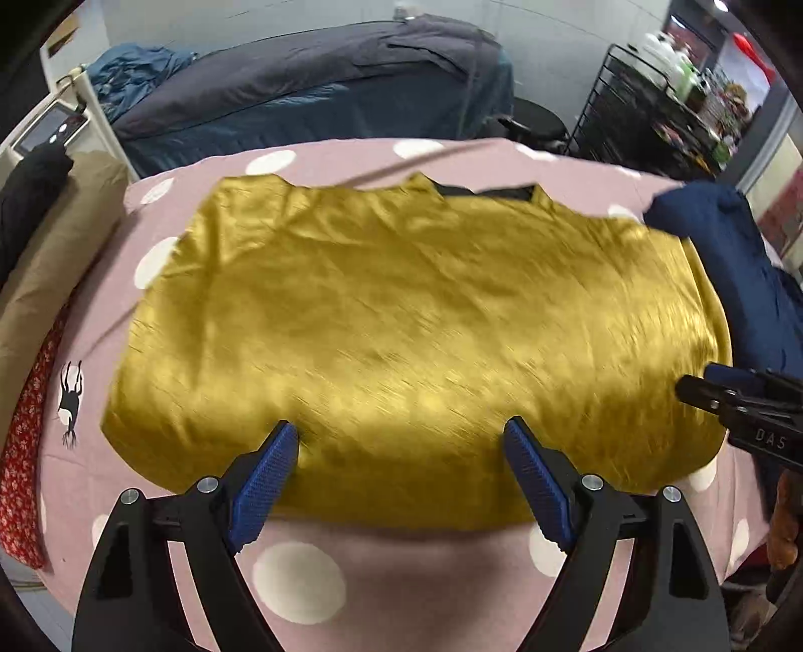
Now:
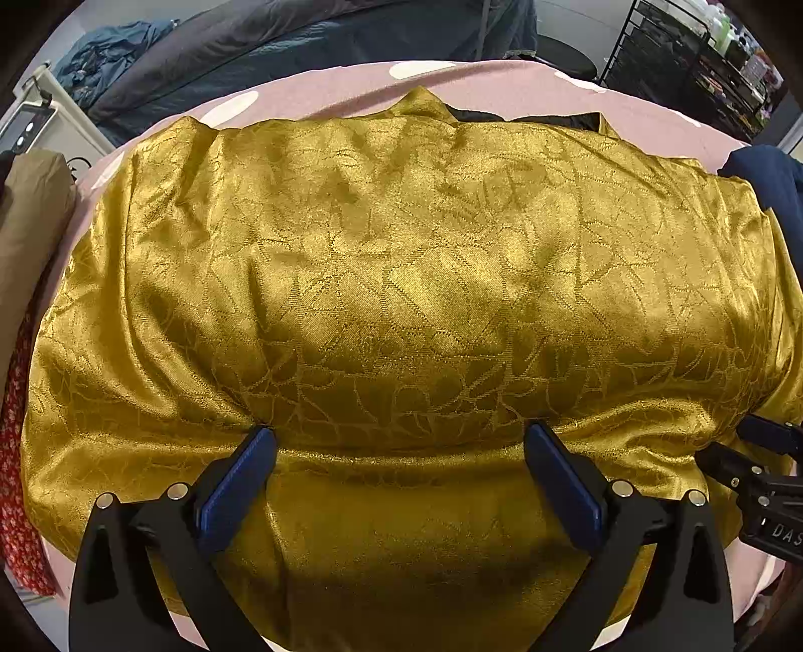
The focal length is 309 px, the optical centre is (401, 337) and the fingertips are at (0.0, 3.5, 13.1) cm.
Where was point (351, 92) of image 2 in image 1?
[369, 165]
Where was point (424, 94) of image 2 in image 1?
[419, 176]
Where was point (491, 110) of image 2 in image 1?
[465, 184]
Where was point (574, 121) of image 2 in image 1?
[524, 193]
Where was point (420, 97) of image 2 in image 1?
[417, 178]
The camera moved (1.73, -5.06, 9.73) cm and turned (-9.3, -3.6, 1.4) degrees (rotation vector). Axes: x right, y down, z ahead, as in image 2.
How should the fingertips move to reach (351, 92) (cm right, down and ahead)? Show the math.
In image 1: (369, 165)
Lens distortion: too large to triangulate
Depth by eye ≈ 20.1 cm
Right of the camera ≈ -4.3 cm
Down from the camera ≈ -21.1 cm
From the fingertips = (right, down, depth) - fingertips = (-4.3, -21.1, 20.1) - (0.0, 3.5, 13.1) = (-4.3, -24.6, 7.0) cm
If I closed now, would that point be between the fingertips? no
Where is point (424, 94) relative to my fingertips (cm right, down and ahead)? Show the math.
In image 1: (419, 176)
Lens distortion: too large to triangulate
Depth by eye ≈ 14.2 cm
Right of the camera ≈ 1.4 cm
Down from the camera ≈ -14.6 cm
From the fingertips = (right, down, depth) - fingertips = (1.4, -14.6, 14.2) - (0.0, 3.5, 13.1) = (1.4, -18.1, 1.1) cm
If I closed now, would that point be between the fingertips? no
